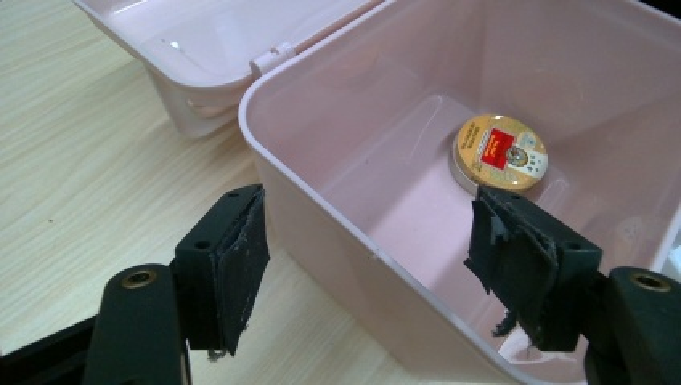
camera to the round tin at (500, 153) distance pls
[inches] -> 10.4 in.
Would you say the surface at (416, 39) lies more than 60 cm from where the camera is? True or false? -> False.
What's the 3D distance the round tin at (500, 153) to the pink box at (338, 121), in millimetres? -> 130 mm.
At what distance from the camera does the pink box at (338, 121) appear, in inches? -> 8.8 in.
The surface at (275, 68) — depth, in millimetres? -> 150 mm.
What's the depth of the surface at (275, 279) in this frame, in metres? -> 0.232 m.
